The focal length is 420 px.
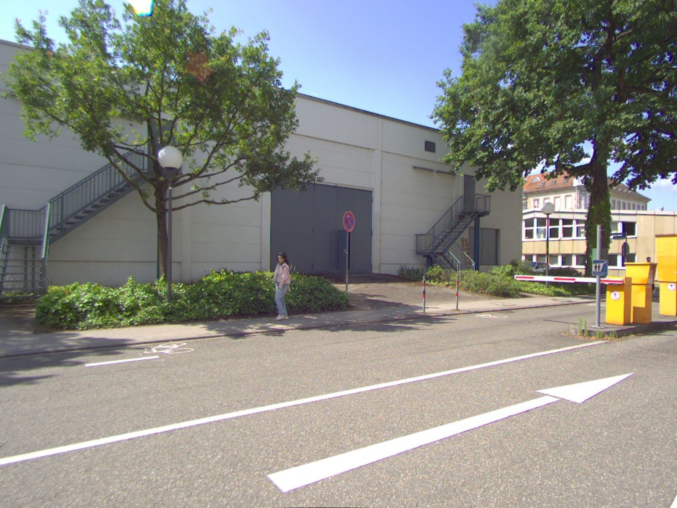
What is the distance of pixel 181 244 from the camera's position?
16.3m

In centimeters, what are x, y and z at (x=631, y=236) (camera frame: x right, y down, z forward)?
(2375, -136, 3442)

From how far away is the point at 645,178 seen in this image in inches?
902

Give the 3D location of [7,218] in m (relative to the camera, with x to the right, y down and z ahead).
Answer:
(-10.60, -1.09, 13.07)

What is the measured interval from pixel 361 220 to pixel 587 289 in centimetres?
1090

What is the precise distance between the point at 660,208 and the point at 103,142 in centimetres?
3843

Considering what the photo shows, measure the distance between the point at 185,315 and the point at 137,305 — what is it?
113 centimetres

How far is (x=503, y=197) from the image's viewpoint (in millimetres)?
27844

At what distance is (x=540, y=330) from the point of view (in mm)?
8853

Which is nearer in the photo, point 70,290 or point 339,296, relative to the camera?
point 70,290

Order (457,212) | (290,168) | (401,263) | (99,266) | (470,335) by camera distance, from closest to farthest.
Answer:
1. (470,335)
2. (290,168)
3. (99,266)
4. (401,263)
5. (457,212)

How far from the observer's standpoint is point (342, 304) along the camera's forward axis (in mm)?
12256

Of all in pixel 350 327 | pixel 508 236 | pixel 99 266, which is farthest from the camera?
pixel 508 236

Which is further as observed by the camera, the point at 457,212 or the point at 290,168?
the point at 457,212

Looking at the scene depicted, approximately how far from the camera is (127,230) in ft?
49.5

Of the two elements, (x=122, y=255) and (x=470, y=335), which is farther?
(x=122, y=255)

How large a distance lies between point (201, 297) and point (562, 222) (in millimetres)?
38082

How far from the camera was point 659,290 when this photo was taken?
11386mm

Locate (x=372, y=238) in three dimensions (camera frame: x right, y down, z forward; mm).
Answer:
(1793, -779, 21773)

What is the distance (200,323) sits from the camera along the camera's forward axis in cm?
905

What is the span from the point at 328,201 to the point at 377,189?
10.2ft

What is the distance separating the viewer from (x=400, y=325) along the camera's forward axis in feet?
31.6

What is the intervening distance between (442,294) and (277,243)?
7597 millimetres
